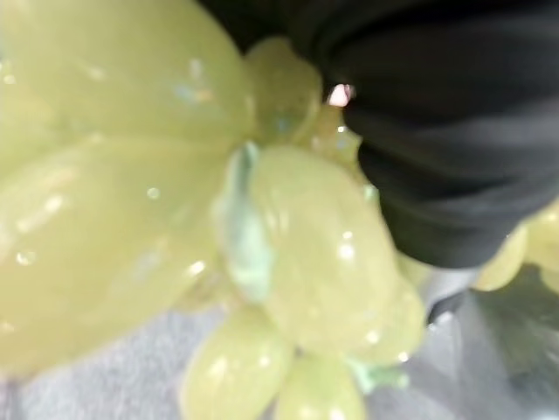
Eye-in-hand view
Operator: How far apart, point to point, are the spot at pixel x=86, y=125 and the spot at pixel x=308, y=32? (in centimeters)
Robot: Roughly 5.0 centimeters.
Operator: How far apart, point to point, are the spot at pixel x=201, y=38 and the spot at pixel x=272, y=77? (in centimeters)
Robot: Roughly 1.9 centimeters.
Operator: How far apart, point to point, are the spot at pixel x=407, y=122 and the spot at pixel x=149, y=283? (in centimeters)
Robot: Roughly 7.2 centimeters.
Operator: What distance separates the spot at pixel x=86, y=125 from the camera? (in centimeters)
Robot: About 6.0 centimeters from the camera.
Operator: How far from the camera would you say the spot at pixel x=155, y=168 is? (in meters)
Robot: Roughly 0.064 meters.
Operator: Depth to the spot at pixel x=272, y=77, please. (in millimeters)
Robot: About 72 millimeters.
